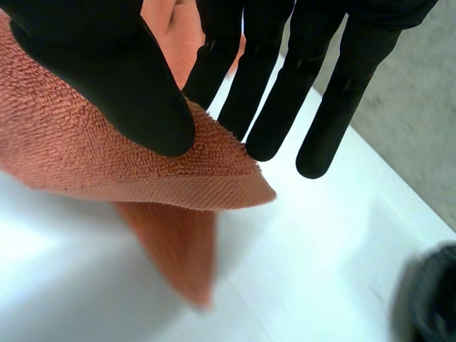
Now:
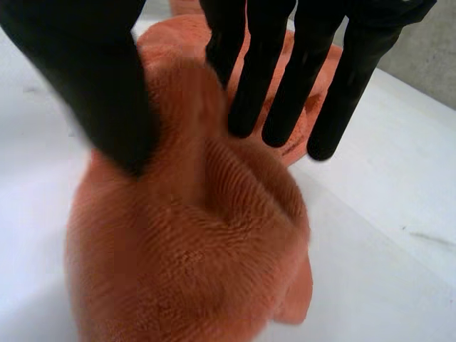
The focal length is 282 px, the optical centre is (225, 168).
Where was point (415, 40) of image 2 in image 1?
[332, 56]
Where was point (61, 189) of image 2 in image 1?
out of view
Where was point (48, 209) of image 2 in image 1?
out of view
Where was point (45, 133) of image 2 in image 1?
out of view
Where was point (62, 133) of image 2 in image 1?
out of view
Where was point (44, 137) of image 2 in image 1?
out of view
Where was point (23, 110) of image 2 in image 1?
out of view
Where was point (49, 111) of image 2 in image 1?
out of view
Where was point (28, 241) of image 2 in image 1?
out of view
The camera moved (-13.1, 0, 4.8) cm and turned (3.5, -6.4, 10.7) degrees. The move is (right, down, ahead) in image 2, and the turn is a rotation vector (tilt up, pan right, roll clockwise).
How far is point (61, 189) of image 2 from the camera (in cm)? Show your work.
Match in image 1: out of view, so can't triangulate
Depth by eye ≈ 19.8 cm
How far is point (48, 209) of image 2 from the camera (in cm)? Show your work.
Match in image 1: out of view, so can't triangulate
Depth by eye ≈ 18.5 cm
